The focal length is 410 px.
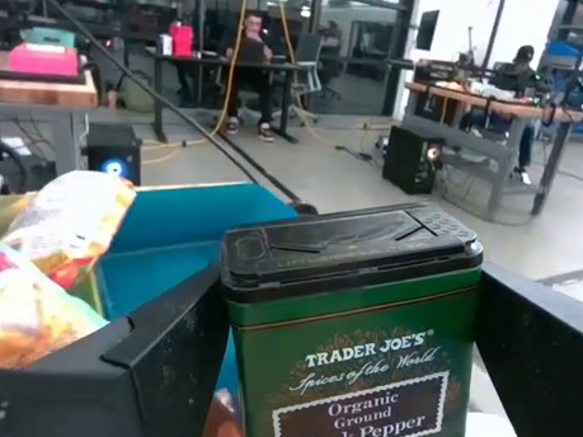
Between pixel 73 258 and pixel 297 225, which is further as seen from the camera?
pixel 73 258

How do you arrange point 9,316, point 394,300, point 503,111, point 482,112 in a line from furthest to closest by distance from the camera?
point 482,112 → point 503,111 → point 9,316 → point 394,300

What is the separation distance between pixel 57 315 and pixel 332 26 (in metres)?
5.202

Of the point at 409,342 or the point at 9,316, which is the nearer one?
the point at 409,342

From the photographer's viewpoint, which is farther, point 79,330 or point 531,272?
point 531,272

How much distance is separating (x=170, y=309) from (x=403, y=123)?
353.0 centimetres

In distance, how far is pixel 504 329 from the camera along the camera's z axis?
0.274 ft

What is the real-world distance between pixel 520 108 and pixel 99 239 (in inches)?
116.84

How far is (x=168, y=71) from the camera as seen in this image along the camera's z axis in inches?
160.72

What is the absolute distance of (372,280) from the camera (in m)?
0.086

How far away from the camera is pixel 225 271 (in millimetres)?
87

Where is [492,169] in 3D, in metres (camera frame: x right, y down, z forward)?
(1.533, -0.373, 3.035)

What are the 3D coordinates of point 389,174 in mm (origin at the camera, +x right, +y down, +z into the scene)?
(833, -373, 3447)

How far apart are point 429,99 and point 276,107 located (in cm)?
173.3

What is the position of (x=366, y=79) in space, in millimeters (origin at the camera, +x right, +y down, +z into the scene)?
(974, -1799, 5236)

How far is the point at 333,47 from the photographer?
194.58 inches

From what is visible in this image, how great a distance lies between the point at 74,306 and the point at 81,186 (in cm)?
12.4

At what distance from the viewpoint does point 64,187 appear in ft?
1.045

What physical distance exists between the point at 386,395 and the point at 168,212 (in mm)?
382

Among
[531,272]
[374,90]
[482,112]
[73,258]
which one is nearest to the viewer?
[73,258]

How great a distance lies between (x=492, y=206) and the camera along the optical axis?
2.918 m

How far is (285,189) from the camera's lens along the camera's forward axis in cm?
311.1

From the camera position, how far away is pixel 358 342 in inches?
3.53
